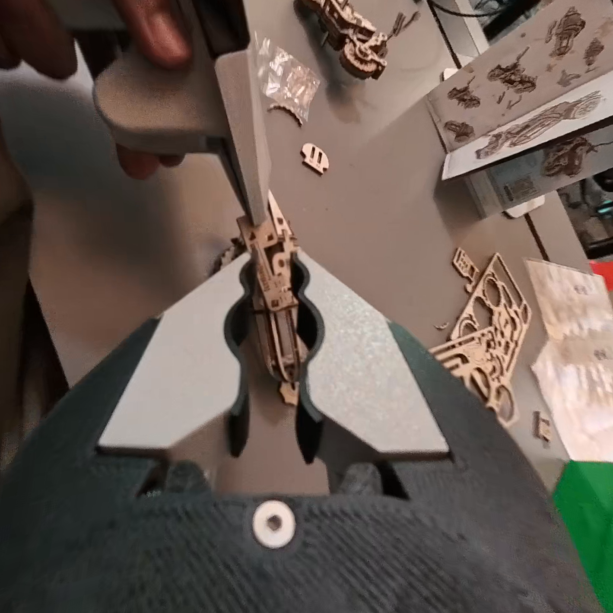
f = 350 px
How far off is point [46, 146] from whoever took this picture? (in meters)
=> about 0.164 meters
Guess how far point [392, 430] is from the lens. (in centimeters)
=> about 7.0 centimeters
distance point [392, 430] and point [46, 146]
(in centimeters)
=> about 20.8 centimeters
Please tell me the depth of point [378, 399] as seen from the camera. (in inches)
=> about 3.0 inches
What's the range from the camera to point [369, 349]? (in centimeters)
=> about 8.8 centimeters
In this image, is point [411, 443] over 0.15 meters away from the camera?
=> no
